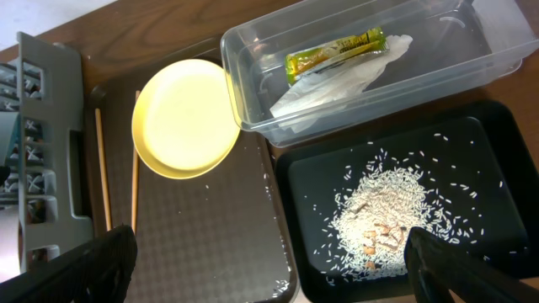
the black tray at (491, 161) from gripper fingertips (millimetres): 351
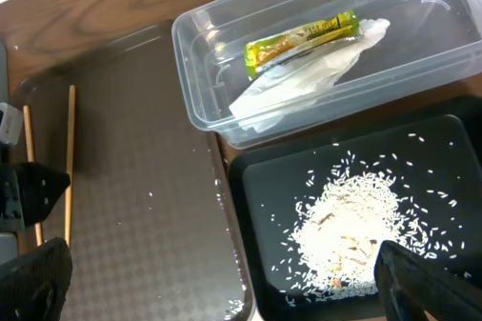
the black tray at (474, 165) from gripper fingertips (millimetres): 351
